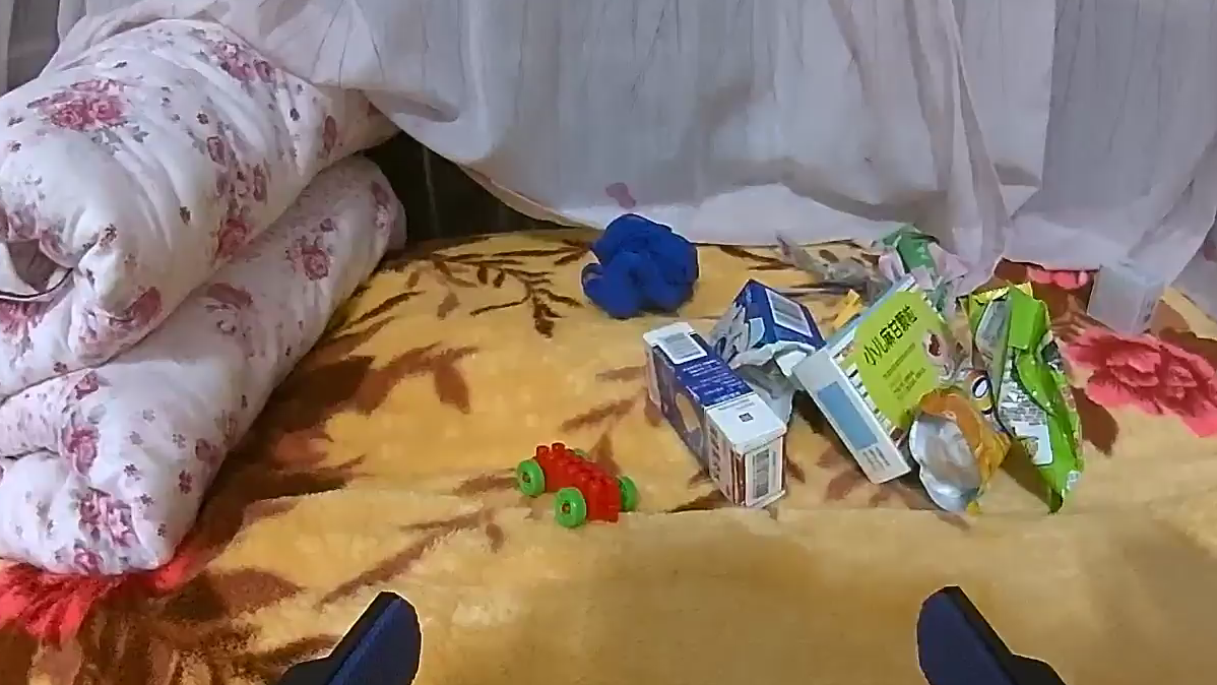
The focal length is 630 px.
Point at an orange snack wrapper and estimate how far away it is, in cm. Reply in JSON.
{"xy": [958, 449], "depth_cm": 29.8}
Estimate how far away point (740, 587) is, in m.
0.259
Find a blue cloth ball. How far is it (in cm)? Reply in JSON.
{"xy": [643, 266], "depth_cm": 48.2}
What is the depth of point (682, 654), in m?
0.229
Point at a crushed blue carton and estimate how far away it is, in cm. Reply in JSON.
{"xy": [770, 327], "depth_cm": 36.7}
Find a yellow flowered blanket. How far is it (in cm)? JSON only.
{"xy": [668, 683], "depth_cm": 21.7}
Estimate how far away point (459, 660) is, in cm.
22.2
